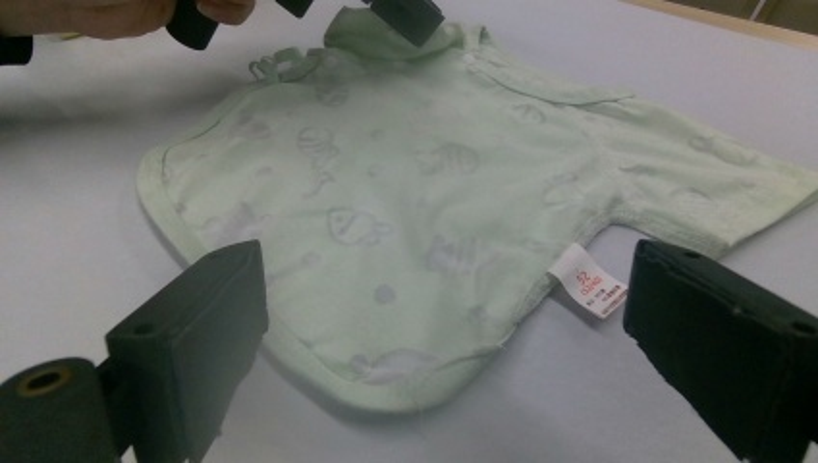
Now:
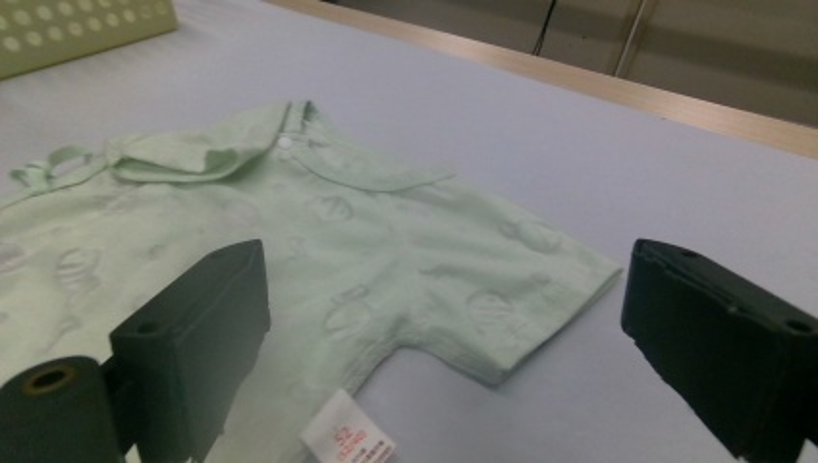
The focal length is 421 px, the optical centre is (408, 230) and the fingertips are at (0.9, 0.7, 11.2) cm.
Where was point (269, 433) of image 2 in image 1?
[517, 268]
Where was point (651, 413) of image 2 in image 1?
out of view
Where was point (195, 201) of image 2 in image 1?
[398, 99]
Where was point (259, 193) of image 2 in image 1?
[453, 98]
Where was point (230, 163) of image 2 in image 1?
[420, 71]
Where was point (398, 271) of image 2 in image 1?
[599, 166]
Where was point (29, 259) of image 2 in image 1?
[274, 132]
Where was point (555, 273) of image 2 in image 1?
[757, 180]
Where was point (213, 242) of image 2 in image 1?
[424, 130]
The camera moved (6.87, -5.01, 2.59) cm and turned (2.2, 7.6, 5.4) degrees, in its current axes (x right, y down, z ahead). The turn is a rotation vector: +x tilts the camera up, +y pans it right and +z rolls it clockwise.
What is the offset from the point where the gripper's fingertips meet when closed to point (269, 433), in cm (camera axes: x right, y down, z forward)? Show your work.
Same point in image 1: (517, 268)
Lens distortion: small
Corrected for the turn = (517, 268) rotated by (-2.2, -7.6, -5.4) degrees = (463, 276)
Shift in x = 463 - 269 = 194 px
Pixels from centre = 463 - 408 = 55 px
Depth = (focal length × move right - pixels from centre × move ahead) / shift = (421 × 6.87 - 55 × 2.59) / 194 = (2892.27 - 142.45) / 194 = 2749.82 / 194 = 14.2 cm
Right of the camera = (x - centre x) × depth / focal length = (269 - 408) × 14.2 / 421 = -4.7 cm
Down from the camera = (y - centre y) × depth / focal length = (433 - 230) × 14.2 / 421 = 6.8 cm
From the fingertips = (right, down, depth) - fingertips = (-4.7, 6.8, 14.2) - (0.9, 0.7, 11.2) = (-5.6, 6.1, 3.0) cm
If I closed now, would that point be between the fingertips? no
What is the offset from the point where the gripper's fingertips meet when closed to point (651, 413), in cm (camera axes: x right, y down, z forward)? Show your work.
Same point in image 1: out of view, so can't triangulate
Depth ≈ 15.0 cm
Right of the camera ≈ 8.8 cm
Down from the camera ≈ 6.6 cm
From the fingertips = (right, down, depth) - fingertips = (8.8, 6.6, 15.0) - (0.9, 0.7, 11.2) = (7.9, 5.9, 3.8) cm
If I closed now, would that point be between the fingertips? no
